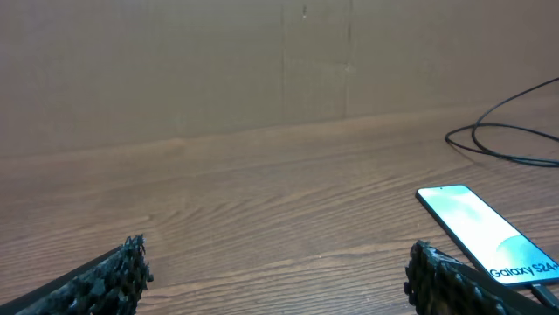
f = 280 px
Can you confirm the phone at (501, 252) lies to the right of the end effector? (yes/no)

Yes

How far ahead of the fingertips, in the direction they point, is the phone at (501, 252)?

155mm

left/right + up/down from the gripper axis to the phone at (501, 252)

Right: 238mm; down: 150mm

